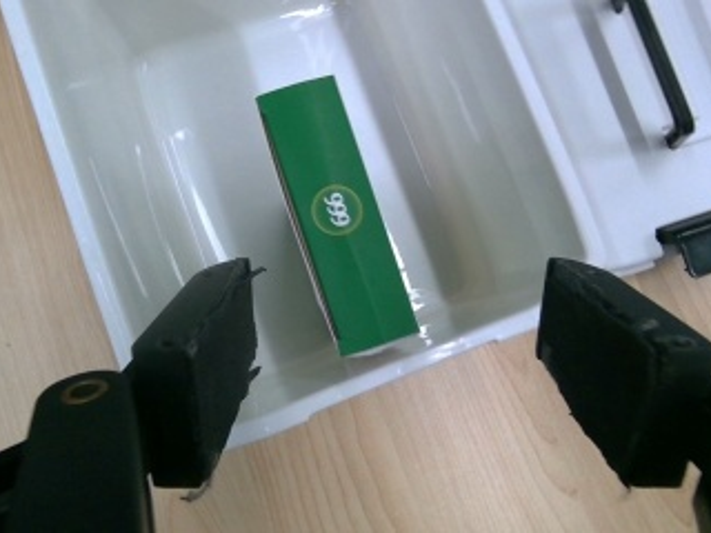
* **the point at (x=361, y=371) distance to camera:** 6.8 inches
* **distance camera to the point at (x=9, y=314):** 11.2 inches
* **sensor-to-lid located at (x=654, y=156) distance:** 11.5 inches
